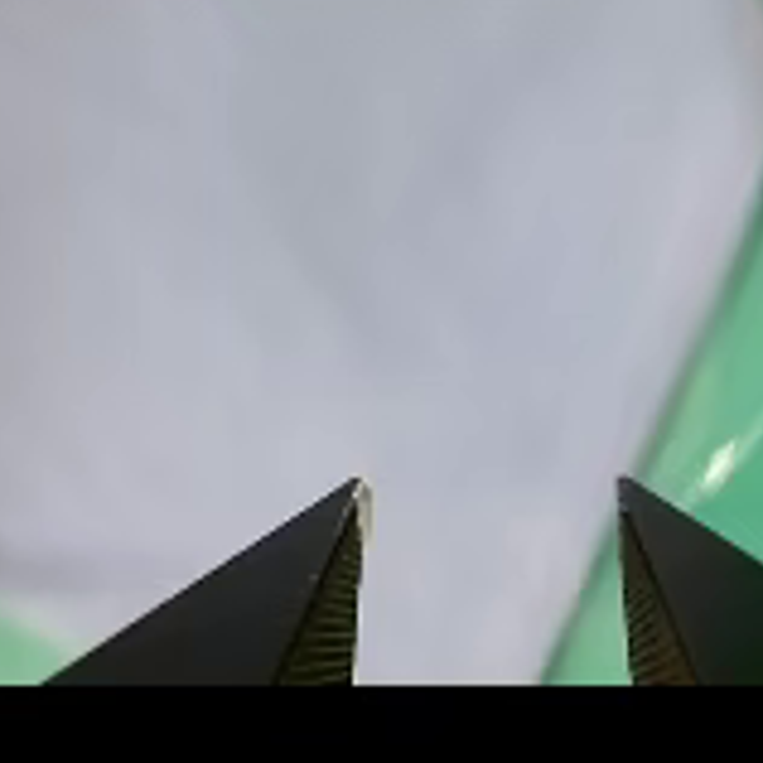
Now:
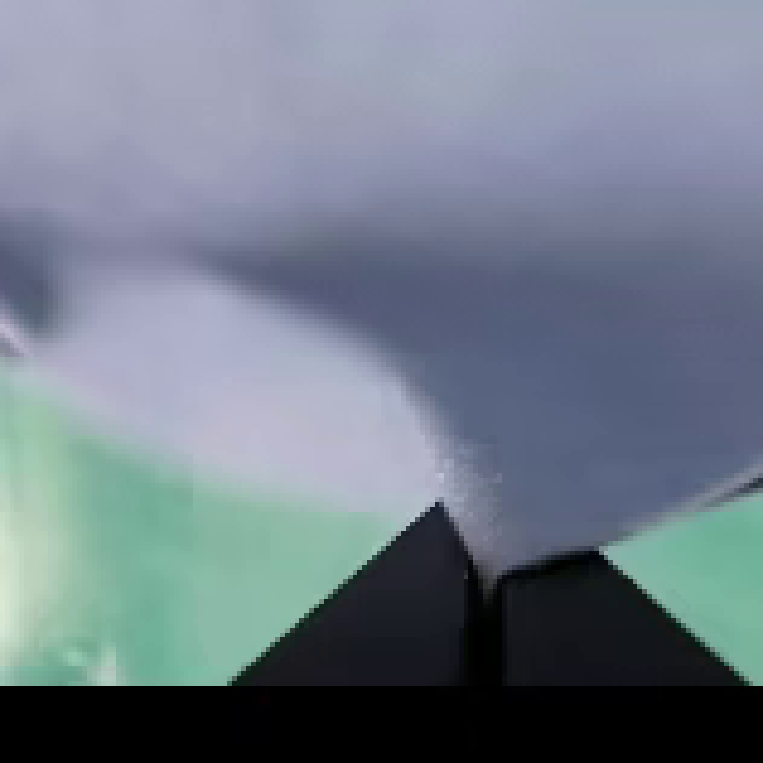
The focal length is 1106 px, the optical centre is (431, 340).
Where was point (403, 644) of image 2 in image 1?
on the gripper
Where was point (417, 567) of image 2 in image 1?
on the gripper
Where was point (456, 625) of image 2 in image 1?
on the gripper
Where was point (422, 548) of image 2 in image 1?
on the gripper
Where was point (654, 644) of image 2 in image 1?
on the gripper
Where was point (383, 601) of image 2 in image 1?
on the gripper
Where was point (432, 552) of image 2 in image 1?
on the gripper
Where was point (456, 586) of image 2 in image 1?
on the gripper
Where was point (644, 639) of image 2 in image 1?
on the gripper
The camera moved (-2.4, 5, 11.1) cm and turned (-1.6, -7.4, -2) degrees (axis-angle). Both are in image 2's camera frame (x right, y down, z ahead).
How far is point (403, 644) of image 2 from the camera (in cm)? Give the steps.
Same point in image 1: it moves with the camera, so can't triangulate
Depth ≈ 11.2 cm
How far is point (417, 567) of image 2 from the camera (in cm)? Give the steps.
Same point in image 1: it moves with the camera, so can't triangulate
Depth ≈ 13.2 cm
